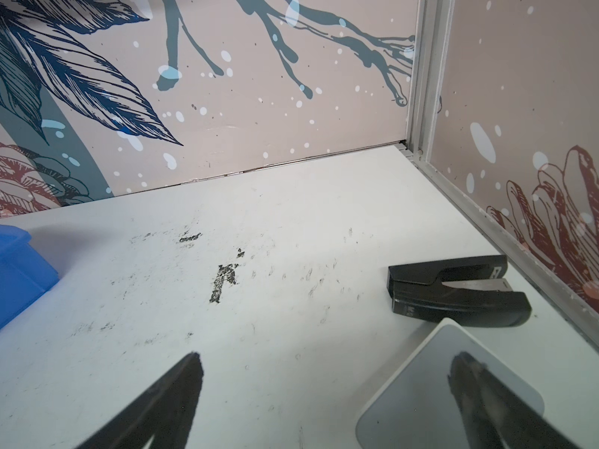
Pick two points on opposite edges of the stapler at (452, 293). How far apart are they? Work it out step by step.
Actual span ~ 9.3 cm
Endpoints: (392, 298), (511, 290)
Span in the image = sqrt((511 - 392)**2 + (298 - 290)**2) = 119 px
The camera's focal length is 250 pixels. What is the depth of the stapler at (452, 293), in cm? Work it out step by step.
Depth = focal length * actual span / span in the image = 250 * 9.3 / 119 = 19.5 cm
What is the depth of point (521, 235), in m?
0.318
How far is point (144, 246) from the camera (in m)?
0.313
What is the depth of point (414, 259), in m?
0.262
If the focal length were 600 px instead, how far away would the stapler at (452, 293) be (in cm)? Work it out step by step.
Depth = focal length * actual span / span in the image = 600 * 9.3 / 119 = 46.9 cm
